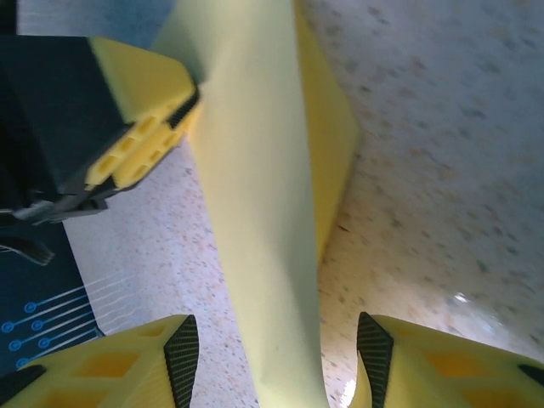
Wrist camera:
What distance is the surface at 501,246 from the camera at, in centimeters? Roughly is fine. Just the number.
8
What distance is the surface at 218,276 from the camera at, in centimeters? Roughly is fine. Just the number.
20
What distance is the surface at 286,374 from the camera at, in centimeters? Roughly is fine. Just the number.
17
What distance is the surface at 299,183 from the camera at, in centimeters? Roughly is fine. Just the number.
13
